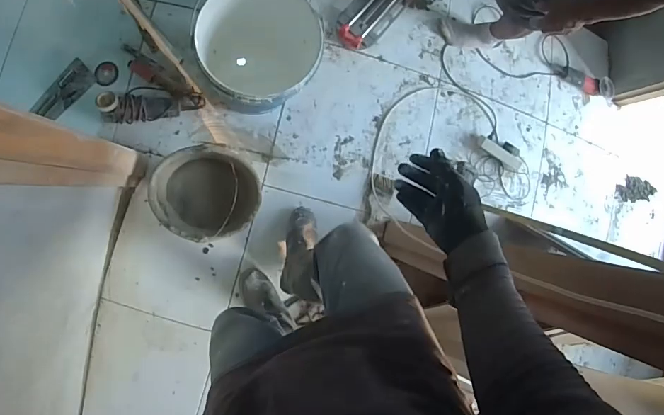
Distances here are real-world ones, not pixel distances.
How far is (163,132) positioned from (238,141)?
24.1 cm

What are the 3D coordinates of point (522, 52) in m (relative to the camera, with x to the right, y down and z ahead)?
(0.785, -0.574, 1.539)

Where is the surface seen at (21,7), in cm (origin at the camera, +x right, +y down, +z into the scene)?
(-108.0, -71.1, 113.8)

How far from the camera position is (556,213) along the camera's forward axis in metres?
1.556

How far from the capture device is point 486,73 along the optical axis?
58.29 inches

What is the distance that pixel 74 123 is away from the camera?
3.973 ft

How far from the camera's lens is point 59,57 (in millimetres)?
1164

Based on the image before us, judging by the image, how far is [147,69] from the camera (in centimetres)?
122.6

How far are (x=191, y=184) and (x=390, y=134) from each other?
2.132 feet

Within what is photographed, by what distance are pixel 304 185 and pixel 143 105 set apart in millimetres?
556

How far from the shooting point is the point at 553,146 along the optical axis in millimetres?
1545

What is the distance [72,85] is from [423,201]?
1.149 metres

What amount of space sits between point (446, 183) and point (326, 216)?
79.3 centimetres

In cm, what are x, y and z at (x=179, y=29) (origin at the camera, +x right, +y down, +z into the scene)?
(-47.3, -56.9, 124.5)

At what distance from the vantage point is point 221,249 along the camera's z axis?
1321 millimetres

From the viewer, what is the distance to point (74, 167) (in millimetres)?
684

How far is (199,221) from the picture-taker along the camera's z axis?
48.34 inches
